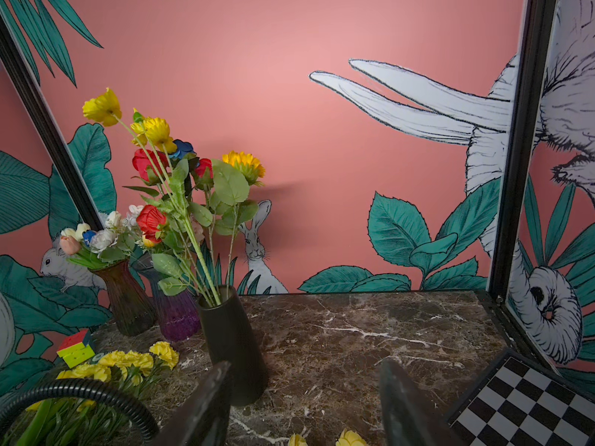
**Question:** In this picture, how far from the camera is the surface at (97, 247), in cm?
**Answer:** 58.6 cm.

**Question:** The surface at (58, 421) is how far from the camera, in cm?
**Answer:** 49.8 cm.

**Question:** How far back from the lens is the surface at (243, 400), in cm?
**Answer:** 47.3 cm.

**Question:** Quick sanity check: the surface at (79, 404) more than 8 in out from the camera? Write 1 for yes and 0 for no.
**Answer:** 1

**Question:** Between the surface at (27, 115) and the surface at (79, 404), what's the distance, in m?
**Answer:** 0.730 m.

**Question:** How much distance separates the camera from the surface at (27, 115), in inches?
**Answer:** 28.5 in.

